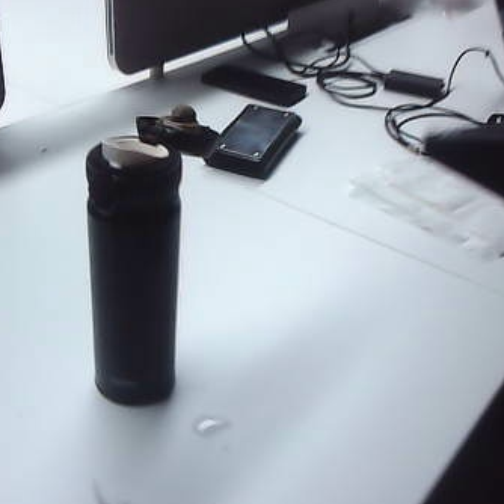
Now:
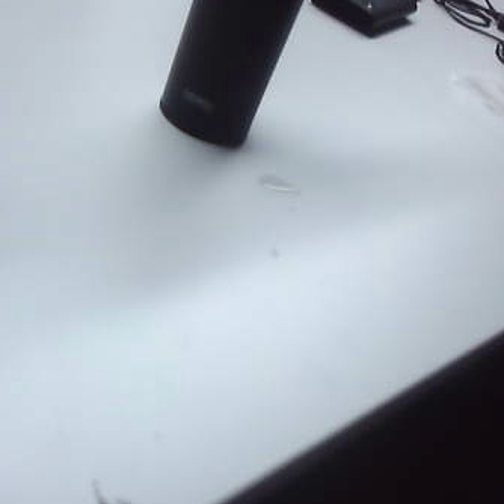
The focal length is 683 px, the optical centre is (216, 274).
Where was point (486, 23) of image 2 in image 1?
[372, 89]
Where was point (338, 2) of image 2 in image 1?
[228, 159]
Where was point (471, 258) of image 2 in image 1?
[389, 422]
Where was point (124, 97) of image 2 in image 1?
[65, 388]
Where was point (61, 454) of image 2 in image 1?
out of view
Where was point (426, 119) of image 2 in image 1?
[330, 260]
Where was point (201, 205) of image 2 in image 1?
[150, 486]
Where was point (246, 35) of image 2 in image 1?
[141, 334]
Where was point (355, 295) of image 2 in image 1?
out of view
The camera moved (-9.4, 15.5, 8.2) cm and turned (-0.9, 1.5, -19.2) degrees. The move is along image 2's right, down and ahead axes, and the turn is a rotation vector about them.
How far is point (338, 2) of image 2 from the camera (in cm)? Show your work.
Match in image 1: (228, 159)
Lens distortion: small
Without the rotation = (228, 159) rotated by (0.9, -1.5, 19.2) degrees = (249, 156)
Parallax in y = 156 - 2 = 154 px
Pixels from centre = 156 - 274 = -118 px
Depth = (focal length * move down - pixels from centre * move ahead) / parallax = (683 * 15.5 - (-118) * 8.2) / 154 = (10586.5 - (-967.6)) / 154 = 11554.1 / 154 = 75.0 cm
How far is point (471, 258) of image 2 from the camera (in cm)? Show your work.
Match in image 1: (389, 422)
Lens distortion: small
Without the rotation = (389, 422) rotated by (0.9, -1.5, 19.2) degrees = (314, 455)
Parallax in y = 455 - 258 = 197 px
Pixels from centre = 455 - 274 = 181 px
Depth = (focal length * move down - pixels from centre * move ahead) / parallax = (683 * 15.5 - 181 * 8.2) / 197 = (10586.5 - 1484.2) / 197 = 9102.3 / 197 = 46.2 cm
